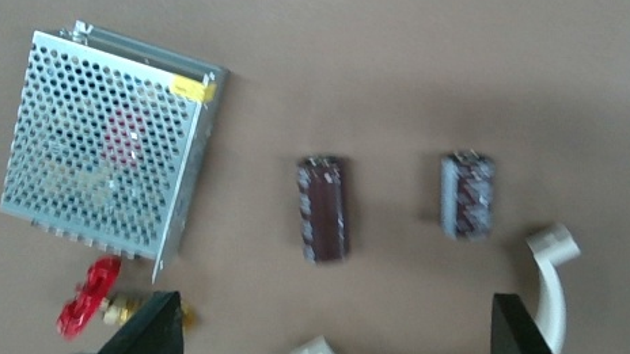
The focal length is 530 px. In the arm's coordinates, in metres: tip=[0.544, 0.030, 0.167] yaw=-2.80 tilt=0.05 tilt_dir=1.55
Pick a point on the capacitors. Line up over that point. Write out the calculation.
Capacitors: at (325, 206)
Spot straight below the gripper: (358, 183)
Gap right in the image: about -0.020 m
Gap up in the image: about -0.009 m
Image right, in the arm's axes = (cos(yaw), sin(yaw)) = (cos(-2.80), sin(-2.80)) = (-0.942, -0.335)
Image up, in the arm's axes = (-sin(yaw), cos(yaw)) = (0.335, -0.942)
Move = gap right * image right + gap up * image up = -0.020 * (-0.942, -0.335) + (-0.009) * (0.335, -0.942) = (0.016, 0.015) m
New position = tip + move = (0.544, 0.030) + (0.016, 0.015) = (0.560, 0.045) m
Length of the move = sqrt(0.016^2 + 0.015^2) = 0.022 m
Already lined up (within 0.02 m)? 0.022 >= 0.02, so no
